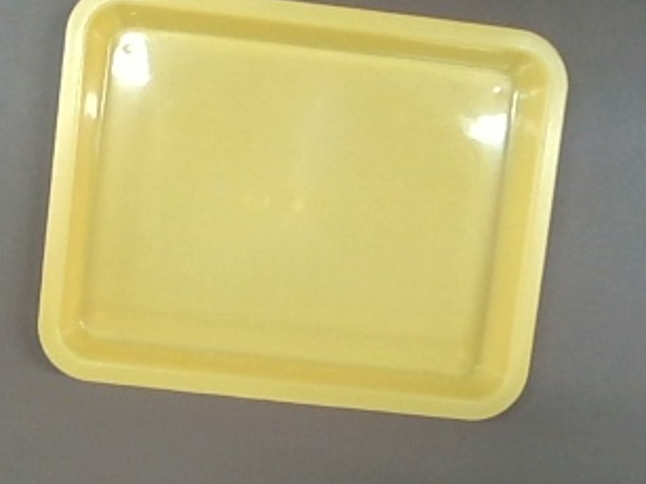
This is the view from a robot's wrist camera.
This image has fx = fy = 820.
Give me the depth of point (51, 198). (in cm) 53.5 centimeters
Measure how far point (224, 139) and point (251, 118) are from each other. (in cm) 2.4 centimeters
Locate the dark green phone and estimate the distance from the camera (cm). The camera can't see the dark green phone from here.
Under 20 centimeters from the camera, the yellow tray at (299, 203)? (Y/N) N
